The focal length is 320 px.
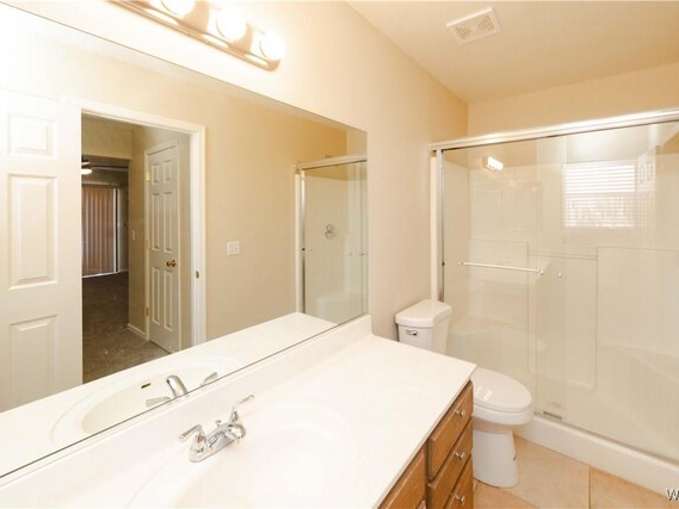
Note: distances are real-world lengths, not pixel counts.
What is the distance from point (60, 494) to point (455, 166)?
8.12ft

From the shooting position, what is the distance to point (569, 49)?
1.88 meters

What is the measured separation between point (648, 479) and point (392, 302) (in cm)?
157

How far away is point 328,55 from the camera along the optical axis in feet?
4.55

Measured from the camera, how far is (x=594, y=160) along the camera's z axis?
7.00ft

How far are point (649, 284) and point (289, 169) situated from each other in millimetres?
2374

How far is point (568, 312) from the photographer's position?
224 cm

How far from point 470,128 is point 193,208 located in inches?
105

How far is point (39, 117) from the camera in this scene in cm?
70

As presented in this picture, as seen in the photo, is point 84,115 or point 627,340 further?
point 627,340

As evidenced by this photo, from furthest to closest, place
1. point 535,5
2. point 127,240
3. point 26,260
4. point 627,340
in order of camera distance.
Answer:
point 627,340
point 535,5
point 127,240
point 26,260

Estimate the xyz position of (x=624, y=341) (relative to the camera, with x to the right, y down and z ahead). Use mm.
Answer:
(1893, 577, 2062)

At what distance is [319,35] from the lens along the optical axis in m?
1.34

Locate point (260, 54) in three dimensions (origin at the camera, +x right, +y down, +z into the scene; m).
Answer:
(-0.26, -0.67, 1.09)

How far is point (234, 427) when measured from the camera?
2.80 feet

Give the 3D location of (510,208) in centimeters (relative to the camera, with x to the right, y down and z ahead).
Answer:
(134, -36, 246)

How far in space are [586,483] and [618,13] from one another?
7.85ft

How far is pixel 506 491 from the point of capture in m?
1.61

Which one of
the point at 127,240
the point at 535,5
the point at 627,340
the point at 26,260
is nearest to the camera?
the point at 26,260

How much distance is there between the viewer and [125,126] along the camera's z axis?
83cm

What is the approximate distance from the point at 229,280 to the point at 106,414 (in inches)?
18.5

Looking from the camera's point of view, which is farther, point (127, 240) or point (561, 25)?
point (561, 25)
